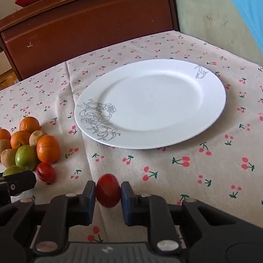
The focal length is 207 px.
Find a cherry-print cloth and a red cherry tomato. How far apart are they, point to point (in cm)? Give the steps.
Cherry-print cloth: at (247, 187), depth: about 14.5 cm
Red cherry tomato: at (108, 194), depth: about 13.3 cm
Difference across the image: about 12.2 cm
Depth difference = 14.5 - 13.3 = 1.2 cm
Total distance = sqrt(difference across the image^2 + depth difference^2) = sqrt(12.2^2 + 1.2^2) = 12.3 cm
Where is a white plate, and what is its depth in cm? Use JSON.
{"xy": [206, 109], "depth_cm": 21.6}
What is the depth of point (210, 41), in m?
0.35
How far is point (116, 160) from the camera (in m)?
0.21
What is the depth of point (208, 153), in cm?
18.4
